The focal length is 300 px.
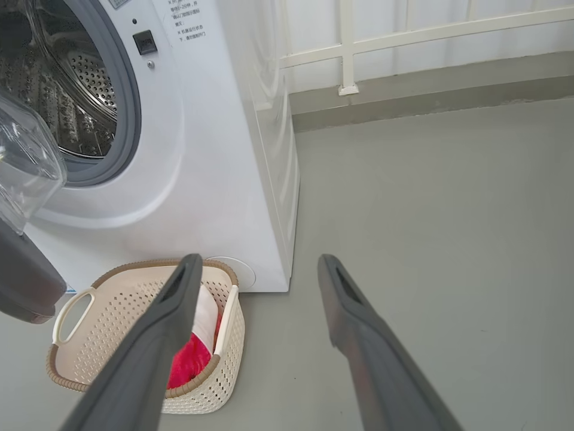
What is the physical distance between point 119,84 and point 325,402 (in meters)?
0.53

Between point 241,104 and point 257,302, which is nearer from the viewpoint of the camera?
point 241,104

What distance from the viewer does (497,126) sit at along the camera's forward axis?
39.55 inches

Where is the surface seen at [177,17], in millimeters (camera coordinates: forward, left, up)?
(300, 112, 202)

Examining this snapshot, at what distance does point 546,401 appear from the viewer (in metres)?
0.40

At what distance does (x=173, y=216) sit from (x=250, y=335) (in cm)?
26.6

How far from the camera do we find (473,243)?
2.113 feet

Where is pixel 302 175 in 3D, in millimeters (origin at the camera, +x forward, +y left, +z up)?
(959, -45, 125)

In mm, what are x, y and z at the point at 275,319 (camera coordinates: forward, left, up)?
(561, 22, -203)

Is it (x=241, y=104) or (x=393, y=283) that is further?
(x=393, y=283)

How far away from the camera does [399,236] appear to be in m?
0.69

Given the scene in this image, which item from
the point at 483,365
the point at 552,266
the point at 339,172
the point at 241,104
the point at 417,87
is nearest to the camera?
the point at 241,104

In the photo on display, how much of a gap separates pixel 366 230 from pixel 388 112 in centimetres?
62.5

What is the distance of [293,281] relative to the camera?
2.062 ft

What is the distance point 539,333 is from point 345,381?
1.026 ft

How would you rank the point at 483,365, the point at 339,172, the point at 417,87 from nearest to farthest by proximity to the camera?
the point at 483,365, the point at 339,172, the point at 417,87

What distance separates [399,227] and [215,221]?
1.475ft

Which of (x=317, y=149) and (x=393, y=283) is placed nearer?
(x=393, y=283)

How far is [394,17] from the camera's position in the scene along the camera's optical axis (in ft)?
3.80

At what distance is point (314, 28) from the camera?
3.926 feet

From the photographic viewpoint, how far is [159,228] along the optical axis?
0.49 metres

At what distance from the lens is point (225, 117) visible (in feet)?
1.18

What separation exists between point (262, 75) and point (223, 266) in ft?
1.03
